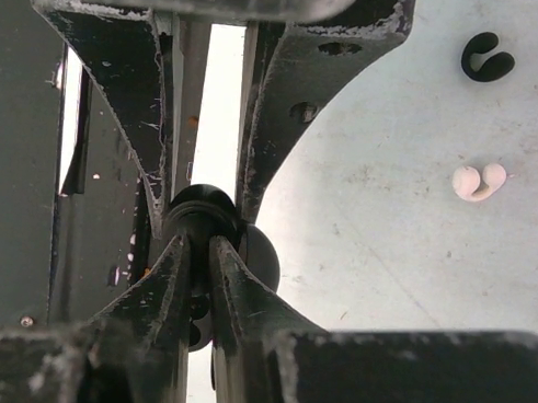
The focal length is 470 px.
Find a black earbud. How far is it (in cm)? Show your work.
Pixel: (499, 64)
Edges: (470, 39), (499, 78)
Size in the image = sqrt((499 - 470)**2 + (78 - 39)**2) = 49 px
Actual size ~ 2.6 cm
Distance from the camera = focal length * actual size / size in the image = 470 * 2.6 / 49 = 24.9 cm
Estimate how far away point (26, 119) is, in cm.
32.4
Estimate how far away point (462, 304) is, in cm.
29.2
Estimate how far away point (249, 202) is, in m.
0.15
